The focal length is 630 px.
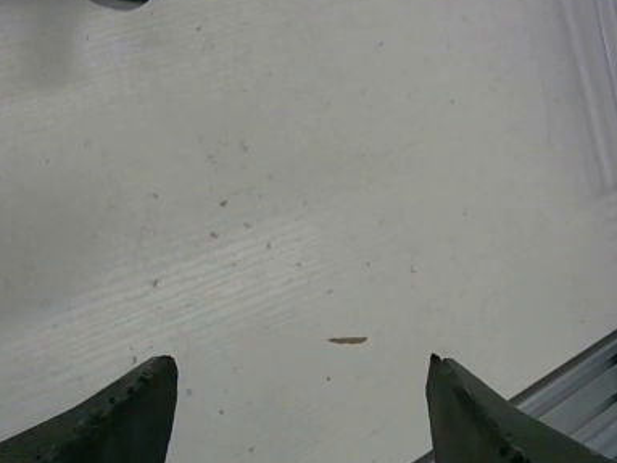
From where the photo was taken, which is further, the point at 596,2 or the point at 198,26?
the point at 596,2

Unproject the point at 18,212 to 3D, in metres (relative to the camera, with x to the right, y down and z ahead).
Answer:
(-0.120, -0.008, 0.265)

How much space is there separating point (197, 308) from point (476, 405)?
0.21 m

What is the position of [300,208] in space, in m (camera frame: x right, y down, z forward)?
(-0.004, -0.011, 0.329)

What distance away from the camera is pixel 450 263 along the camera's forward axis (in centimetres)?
38.1

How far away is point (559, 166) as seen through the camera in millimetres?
425

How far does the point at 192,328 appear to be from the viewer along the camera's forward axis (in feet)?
0.99

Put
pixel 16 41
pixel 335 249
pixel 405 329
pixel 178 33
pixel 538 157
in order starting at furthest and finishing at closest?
1. pixel 538 157
2. pixel 405 329
3. pixel 335 249
4. pixel 178 33
5. pixel 16 41

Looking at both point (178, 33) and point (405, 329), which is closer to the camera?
point (178, 33)

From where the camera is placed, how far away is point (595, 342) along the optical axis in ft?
1.50

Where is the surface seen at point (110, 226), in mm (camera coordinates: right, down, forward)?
(-88, -2, 283)

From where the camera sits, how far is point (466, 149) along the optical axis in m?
0.38

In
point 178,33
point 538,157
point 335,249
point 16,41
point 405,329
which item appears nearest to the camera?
point 16,41

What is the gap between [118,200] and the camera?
0.28 m

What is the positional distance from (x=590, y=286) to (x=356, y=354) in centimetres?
20.6

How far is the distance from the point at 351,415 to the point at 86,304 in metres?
0.16

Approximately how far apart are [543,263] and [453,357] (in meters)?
0.10

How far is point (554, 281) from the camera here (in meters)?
0.43

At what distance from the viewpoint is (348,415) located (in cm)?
35.0

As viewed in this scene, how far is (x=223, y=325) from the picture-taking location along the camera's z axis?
31.1 centimetres

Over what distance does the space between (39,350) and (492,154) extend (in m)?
0.28

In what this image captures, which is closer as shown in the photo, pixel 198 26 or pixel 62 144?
pixel 62 144

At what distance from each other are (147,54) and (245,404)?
174 millimetres
